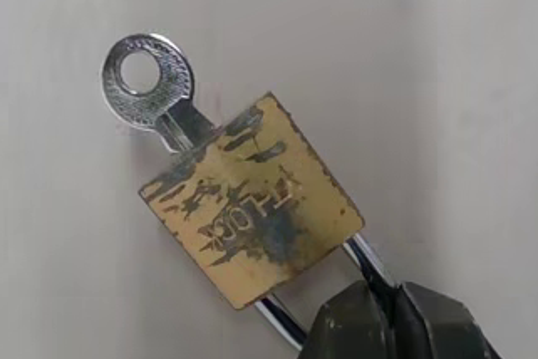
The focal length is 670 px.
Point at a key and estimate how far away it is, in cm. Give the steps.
Pixel: (250, 202)
Endpoints: (129, 37), (300, 272)
Span in the image = sqrt((300 - 129)**2 + (272 - 37)**2) = 291 px
Actual span ~ 4.5 cm
Distance from the camera = focal length * actual span / span in the image = 670 * 4.5 / 291 = 10.4 cm
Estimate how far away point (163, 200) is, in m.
0.10
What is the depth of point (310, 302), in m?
0.11
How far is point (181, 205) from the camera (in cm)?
9.6
